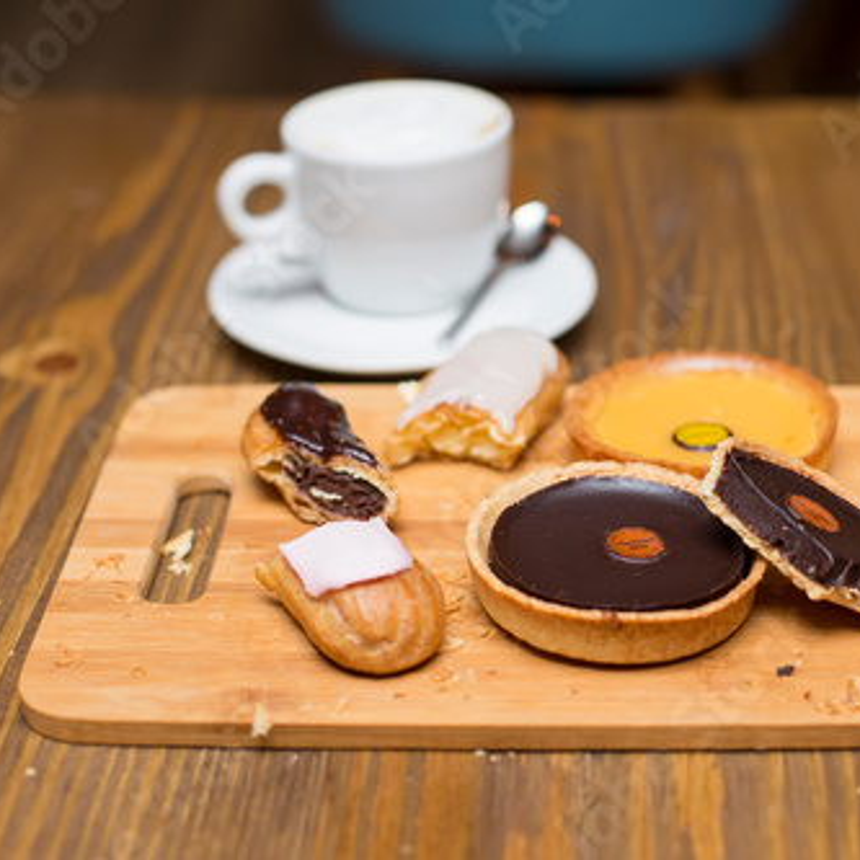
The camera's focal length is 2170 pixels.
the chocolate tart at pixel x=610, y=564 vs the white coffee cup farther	white coffee cup
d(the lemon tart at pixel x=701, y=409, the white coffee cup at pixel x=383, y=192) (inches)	5.6
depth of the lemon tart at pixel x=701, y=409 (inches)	29.3
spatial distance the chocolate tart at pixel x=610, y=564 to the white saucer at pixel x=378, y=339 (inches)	7.6
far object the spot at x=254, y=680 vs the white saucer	white saucer
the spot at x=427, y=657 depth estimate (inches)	24.9
